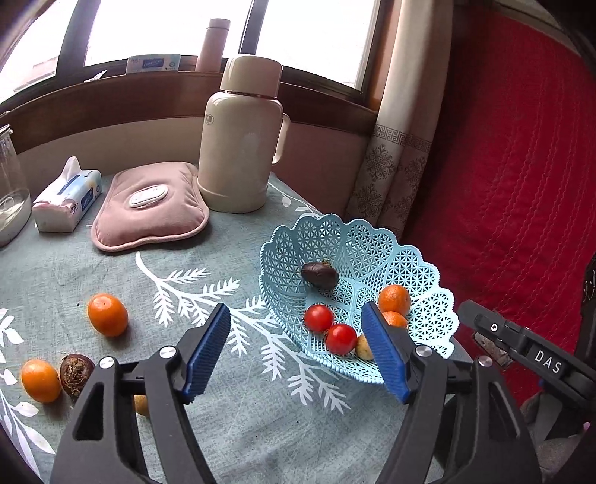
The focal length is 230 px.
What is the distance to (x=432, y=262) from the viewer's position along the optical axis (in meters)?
0.89

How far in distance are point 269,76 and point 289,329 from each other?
32.1 centimetres

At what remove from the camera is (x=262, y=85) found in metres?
0.27

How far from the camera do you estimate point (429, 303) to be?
0.23 m

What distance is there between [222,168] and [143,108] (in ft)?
0.97

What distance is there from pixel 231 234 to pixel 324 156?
0.58 metres

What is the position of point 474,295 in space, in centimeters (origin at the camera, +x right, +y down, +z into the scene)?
(75.9, 20.8, 73.7)

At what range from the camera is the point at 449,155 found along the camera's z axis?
29.96 inches

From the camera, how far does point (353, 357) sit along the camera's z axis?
0.634ft

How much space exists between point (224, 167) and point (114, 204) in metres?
0.17

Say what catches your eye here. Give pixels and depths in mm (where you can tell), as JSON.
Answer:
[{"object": "half-hidden yellow fruit", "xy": [141, 403], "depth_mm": 102}, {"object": "light blue lattice basket", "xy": [409, 261], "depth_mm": 275}, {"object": "red bedspread", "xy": [522, 186]}, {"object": "small yellowish fruit", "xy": [363, 346]}, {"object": "dark fruit", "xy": [319, 275], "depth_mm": 233}, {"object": "tissue pack", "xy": [66, 197]}]

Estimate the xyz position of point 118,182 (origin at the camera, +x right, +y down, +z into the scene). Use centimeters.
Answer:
(-31.1, -11.2, 30.3)

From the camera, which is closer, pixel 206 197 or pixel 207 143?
pixel 207 143

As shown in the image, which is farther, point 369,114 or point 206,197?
point 369,114

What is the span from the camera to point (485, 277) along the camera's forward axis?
0.69 metres

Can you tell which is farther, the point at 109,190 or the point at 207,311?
the point at 109,190

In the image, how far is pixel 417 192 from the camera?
910mm

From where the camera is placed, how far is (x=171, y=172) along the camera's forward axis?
31.2 centimetres
